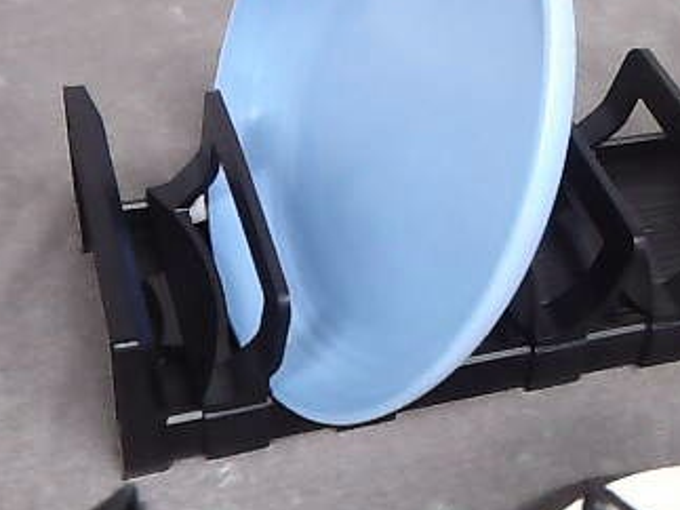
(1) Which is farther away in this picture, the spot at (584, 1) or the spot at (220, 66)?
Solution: the spot at (584, 1)
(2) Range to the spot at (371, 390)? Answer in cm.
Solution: 30.0 centimeters
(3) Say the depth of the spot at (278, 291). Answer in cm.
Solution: 30.5 centimeters
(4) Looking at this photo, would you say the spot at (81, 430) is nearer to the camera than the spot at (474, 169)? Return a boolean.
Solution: false
